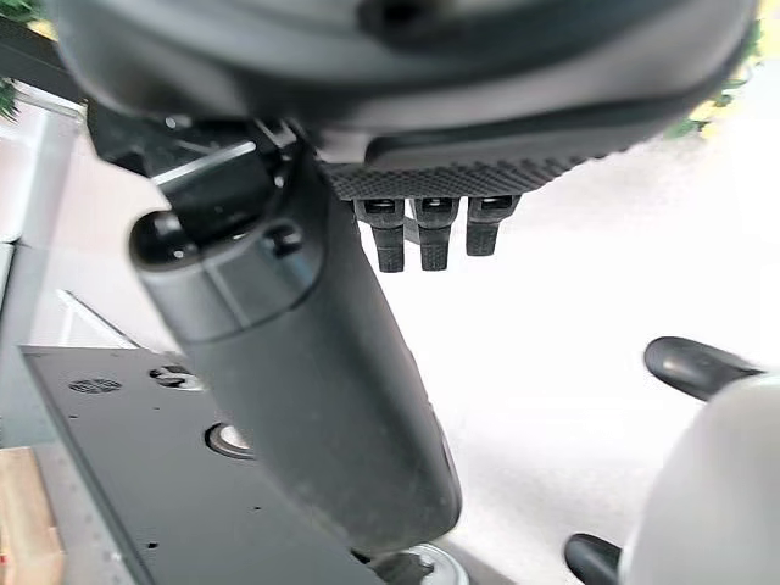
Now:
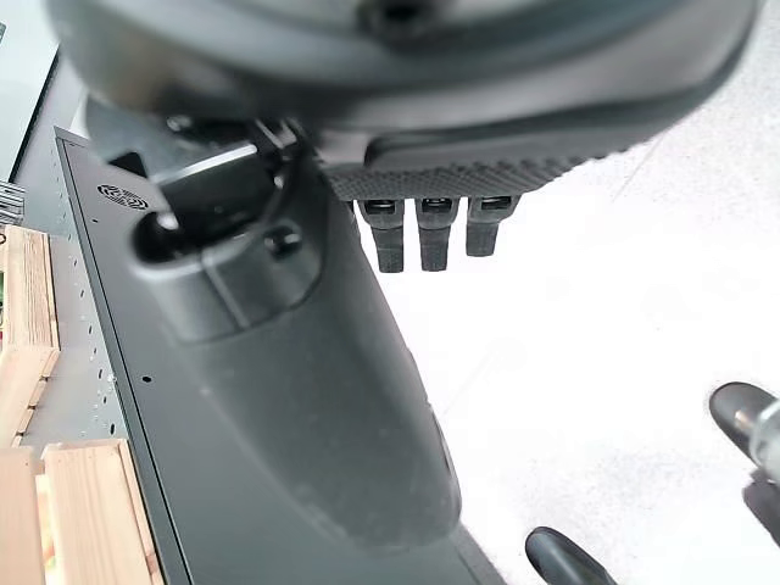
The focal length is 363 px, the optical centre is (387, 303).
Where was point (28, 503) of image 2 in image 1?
out of view
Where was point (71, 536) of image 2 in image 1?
out of view
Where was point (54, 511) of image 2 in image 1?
out of view
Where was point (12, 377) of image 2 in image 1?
[47, 569]
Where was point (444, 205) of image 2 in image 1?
on the gripper
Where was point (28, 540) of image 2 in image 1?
out of view
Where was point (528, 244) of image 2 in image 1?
[453, 282]
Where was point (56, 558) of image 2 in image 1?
out of view
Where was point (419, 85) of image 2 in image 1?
on the gripper
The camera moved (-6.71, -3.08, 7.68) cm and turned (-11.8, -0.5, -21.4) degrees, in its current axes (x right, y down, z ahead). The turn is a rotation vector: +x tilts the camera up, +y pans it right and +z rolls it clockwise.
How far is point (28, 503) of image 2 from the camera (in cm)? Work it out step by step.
Same point in image 1: out of view, so can't triangulate
Depth by eye ≈ 31.2 cm
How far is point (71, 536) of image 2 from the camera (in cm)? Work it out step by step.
Same point in image 1: out of view, so can't triangulate
Depth by eye ≈ 30.9 cm
